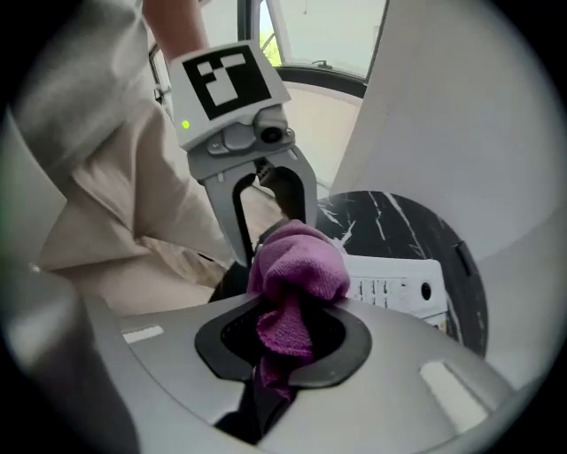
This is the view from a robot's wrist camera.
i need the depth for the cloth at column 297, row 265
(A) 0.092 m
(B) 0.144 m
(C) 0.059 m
A
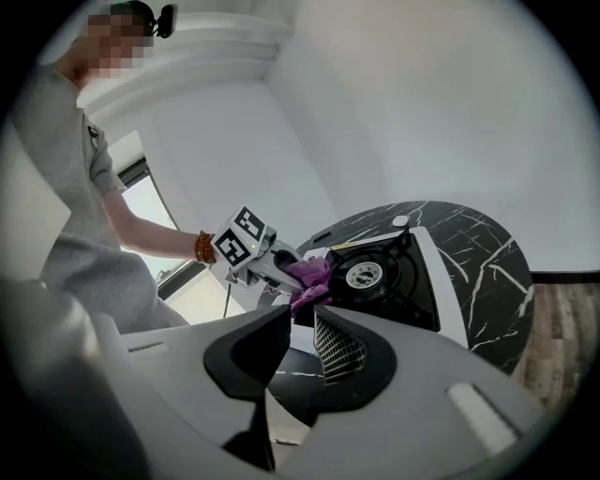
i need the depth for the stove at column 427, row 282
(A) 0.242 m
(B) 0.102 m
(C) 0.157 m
C
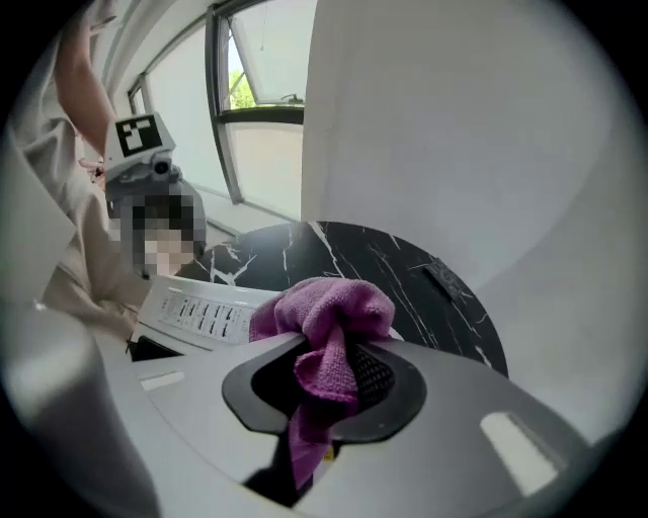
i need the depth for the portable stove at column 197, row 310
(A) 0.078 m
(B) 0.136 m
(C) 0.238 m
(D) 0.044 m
B
